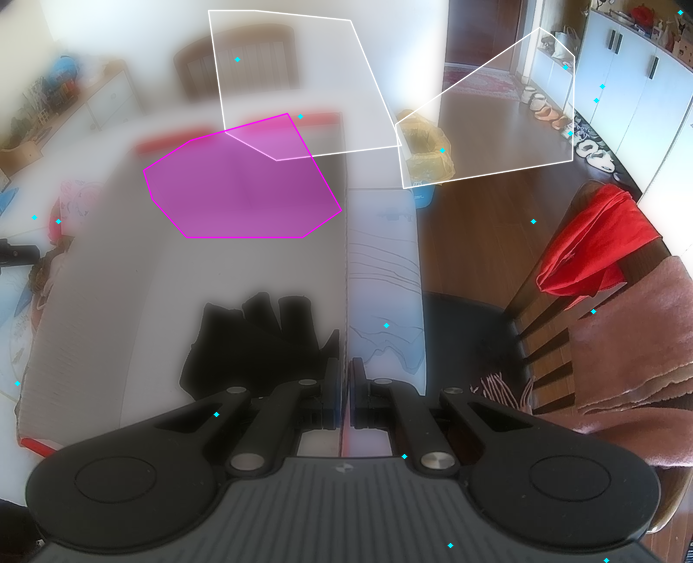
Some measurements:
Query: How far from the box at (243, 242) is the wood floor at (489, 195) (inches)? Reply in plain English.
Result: Roughly 52.5 inches in a straight line.
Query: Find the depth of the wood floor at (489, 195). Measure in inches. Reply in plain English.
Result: Depth: 52.1 inches.
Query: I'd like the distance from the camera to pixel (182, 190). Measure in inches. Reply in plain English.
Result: Its depth is about 11.5 inches.
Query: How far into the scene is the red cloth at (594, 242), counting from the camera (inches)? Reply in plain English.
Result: Roughly 12.3 inches from the viewpoint.
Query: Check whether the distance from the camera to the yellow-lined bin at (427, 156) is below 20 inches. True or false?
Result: false
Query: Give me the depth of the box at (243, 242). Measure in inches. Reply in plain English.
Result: Looks like 11.8 inches.
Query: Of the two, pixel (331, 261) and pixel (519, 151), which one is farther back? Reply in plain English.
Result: Pixel (519, 151) is further away.
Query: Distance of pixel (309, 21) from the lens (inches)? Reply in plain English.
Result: Estimated at 32.8 inches.
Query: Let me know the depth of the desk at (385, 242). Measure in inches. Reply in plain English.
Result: That's 11.4 inches.
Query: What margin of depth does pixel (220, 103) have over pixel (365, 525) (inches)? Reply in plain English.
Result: Looks like 17.7 inches.
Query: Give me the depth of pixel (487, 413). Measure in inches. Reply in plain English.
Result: Looks like 2.8 inches.
